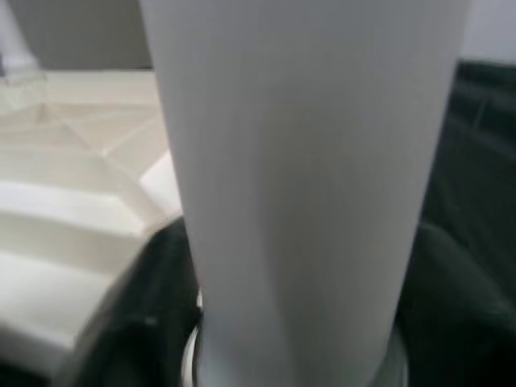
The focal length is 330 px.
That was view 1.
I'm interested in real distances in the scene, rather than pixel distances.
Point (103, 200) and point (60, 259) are 5 cm apart.
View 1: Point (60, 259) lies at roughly 18 cm from the camera.
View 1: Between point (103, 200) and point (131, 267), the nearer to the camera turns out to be point (131, 267).
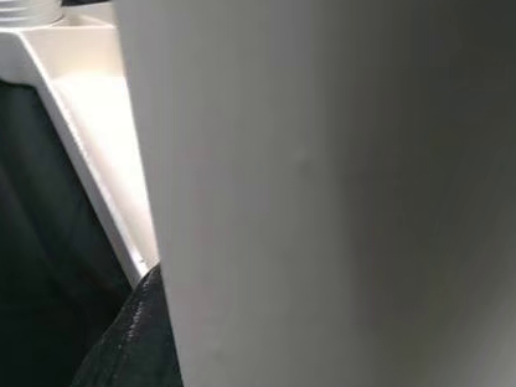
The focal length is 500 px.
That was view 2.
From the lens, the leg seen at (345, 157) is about 5 cm away.
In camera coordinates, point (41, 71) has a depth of 27 cm.
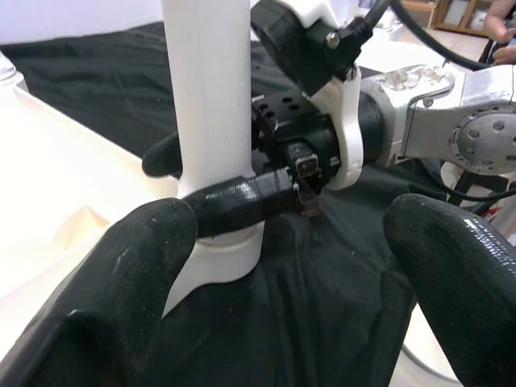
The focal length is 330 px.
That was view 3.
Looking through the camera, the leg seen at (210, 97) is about 15 cm away.
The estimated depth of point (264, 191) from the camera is 15 cm.
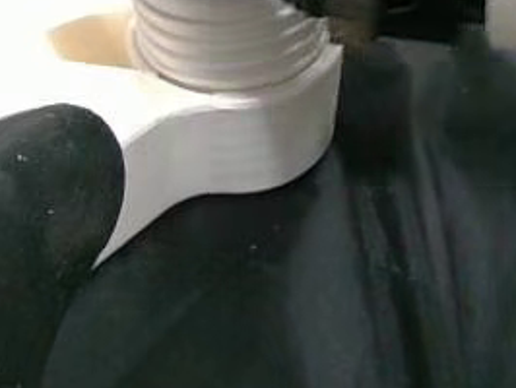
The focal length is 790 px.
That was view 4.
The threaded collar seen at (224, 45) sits 18 cm from the camera.
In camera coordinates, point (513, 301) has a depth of 19 cm.
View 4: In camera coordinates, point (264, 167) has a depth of 20 cm.
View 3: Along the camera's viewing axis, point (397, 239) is 9 cm out.
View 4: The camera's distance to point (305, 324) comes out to 19 cm.
